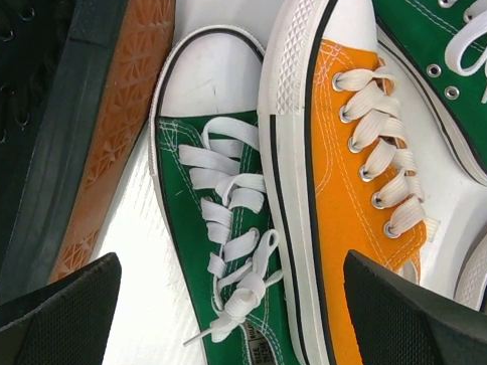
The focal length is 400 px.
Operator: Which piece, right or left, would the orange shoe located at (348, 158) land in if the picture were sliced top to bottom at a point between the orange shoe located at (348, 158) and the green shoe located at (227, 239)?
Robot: Right.
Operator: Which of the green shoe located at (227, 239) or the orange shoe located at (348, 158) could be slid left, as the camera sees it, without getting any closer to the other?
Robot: The green shoe.
